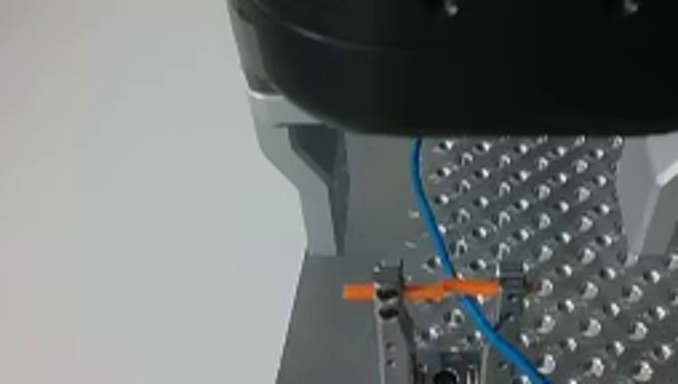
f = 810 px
| estimated depth of the spot at pixel (401,204) | 40.4 cm |
| point-to-point distance the spot at pixel (391,161)–the spot at pixel (401,204) | 3.1 cm |
| the spot at pixel (649,273) / the spot at pixel (583,220) distance | 4.2 cm |
| estimated depth of the spot at pixel (391,161) | 42.5 cm |
| straight-line distance the spot at pixel (297,356) to the spot at pixel (399,220) | 8.7 cm |
| distance from camera to the spot at pixel (399,220) | 39.7 cm |
